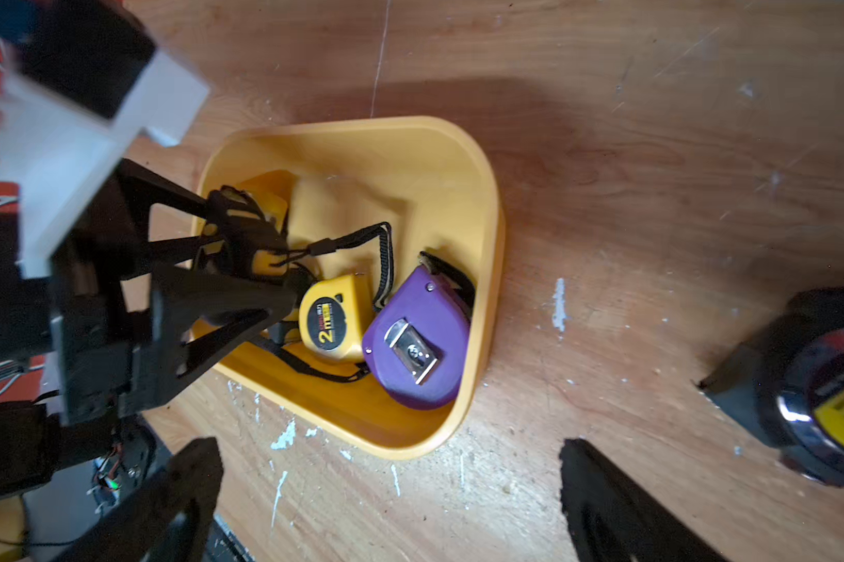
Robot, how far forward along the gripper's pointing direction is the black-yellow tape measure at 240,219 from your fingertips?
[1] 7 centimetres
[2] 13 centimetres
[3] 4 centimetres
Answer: 2
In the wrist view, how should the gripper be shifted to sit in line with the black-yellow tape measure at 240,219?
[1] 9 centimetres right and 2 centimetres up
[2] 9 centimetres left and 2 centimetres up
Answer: 2
